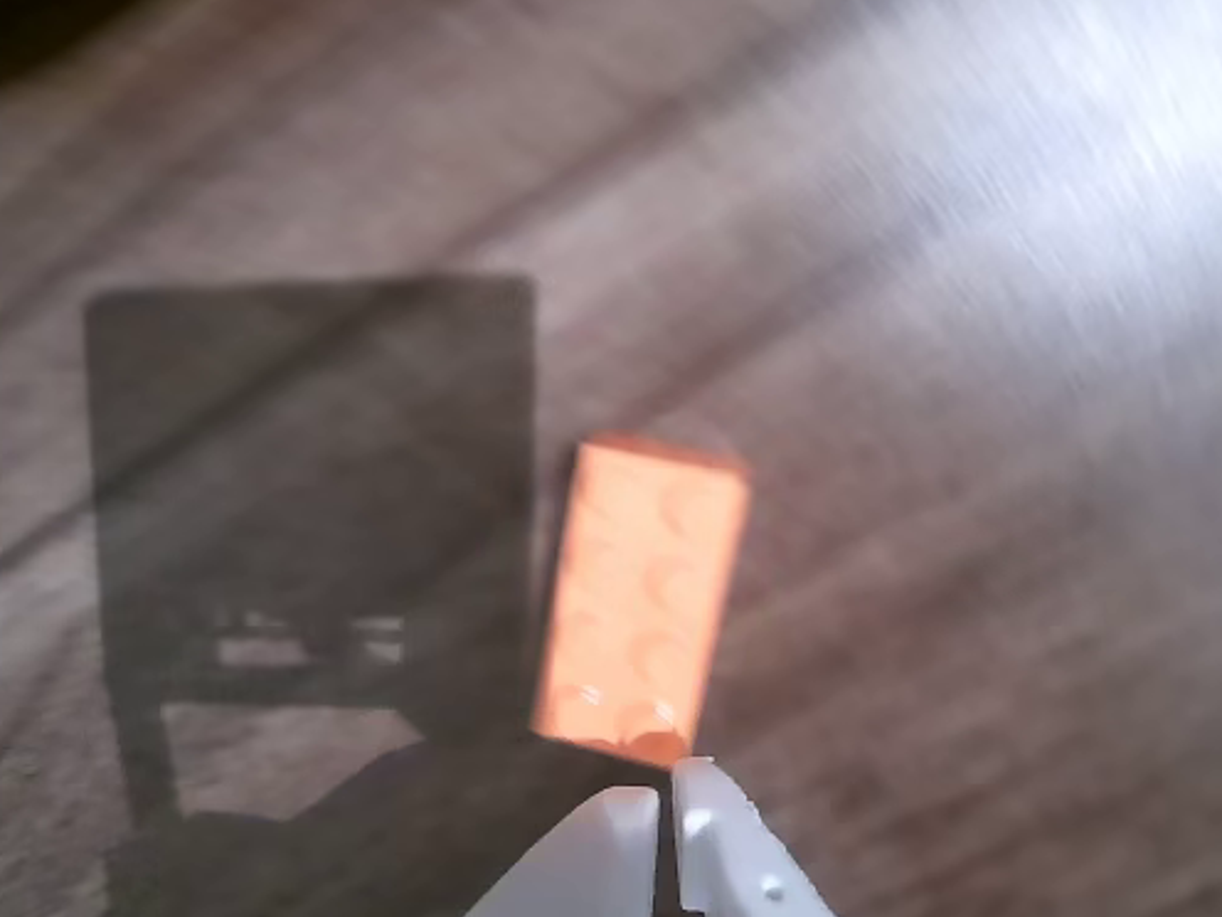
The true width of the orange lego block near (659,513) is 0.017 meters.
End to end, the orange lego block near (659,513) spans about 0.032 meters.
The distance between the lens and the orange lego block near (659,513) is 0.085 meters.
